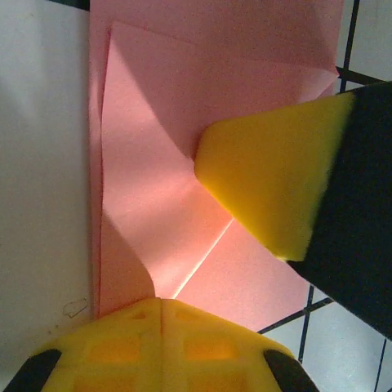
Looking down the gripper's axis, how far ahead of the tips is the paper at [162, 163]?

approximately 12 millimetres

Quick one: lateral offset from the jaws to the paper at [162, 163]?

1 millimetre to the right

